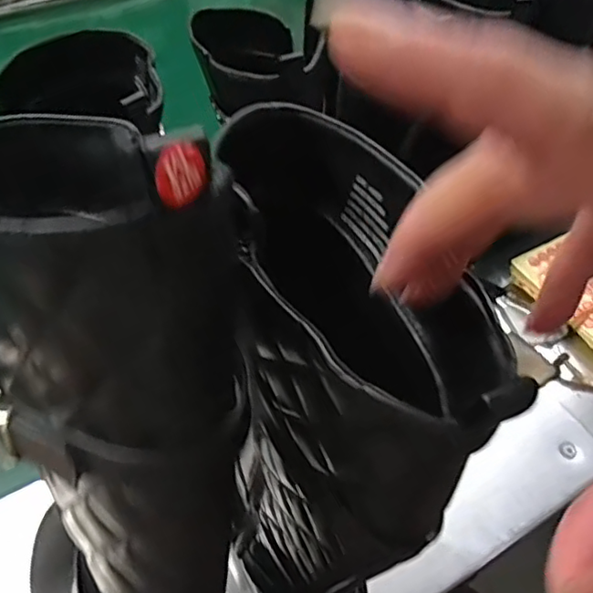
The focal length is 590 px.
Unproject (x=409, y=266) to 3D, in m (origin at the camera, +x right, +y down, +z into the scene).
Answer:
(0.031, -0.007, 0.163)

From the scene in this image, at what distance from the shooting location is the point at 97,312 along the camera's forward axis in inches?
5.97

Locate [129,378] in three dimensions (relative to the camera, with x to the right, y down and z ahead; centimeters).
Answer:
(-4.4, 2.2, 15.4)

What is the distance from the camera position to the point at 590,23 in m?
0.53

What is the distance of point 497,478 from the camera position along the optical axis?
462mm

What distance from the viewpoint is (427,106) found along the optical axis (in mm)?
107

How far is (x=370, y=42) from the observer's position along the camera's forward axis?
10.5 cm

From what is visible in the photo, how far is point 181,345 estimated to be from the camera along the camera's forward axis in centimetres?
16.3

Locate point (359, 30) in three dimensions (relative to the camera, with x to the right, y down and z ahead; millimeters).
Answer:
(11, -45, 105)

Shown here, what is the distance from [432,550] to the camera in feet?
1.46

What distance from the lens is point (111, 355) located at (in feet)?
0.50

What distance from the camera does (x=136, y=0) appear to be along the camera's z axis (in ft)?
4.08
